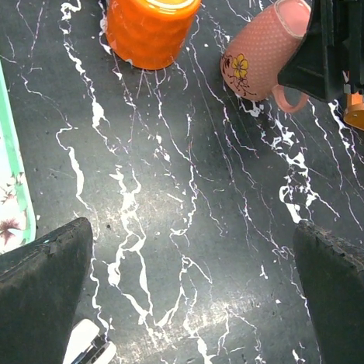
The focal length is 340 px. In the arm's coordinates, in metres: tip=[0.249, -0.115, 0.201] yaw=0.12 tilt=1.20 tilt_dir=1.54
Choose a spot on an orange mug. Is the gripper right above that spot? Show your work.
Orange mug: at (150, 28)
Spot straight below the gripper: (120, 259)
Gap right in the image ≈ 0.001 m
Gap up in the image ≈ 0.212 m
Image right, in the arm's axes = (cos(yaw), sin(yaw)) = (cos(0.12), sin(0.12)) = (0.993, 0.120)
Image up, in the arm's axes = (-sin(yaw), cos(yaw)) = (-0.120, 0.993)
Move = gap right * image right + gap up * image up = 0.001 * (0.993, 0.120) + 0.212 * (-0.120, 0.993) = (-0.024, 0.211) m
New position = tip + move = (0.249, -0.115) + (-0.024, 0.211) = (0.225, 0.096) m
Distance to move = sqrt((-0.024)^2 + 0.211^2) = 0.212 m
Lined up (within 0.02 m)? 0.212 >= 0.02, so no
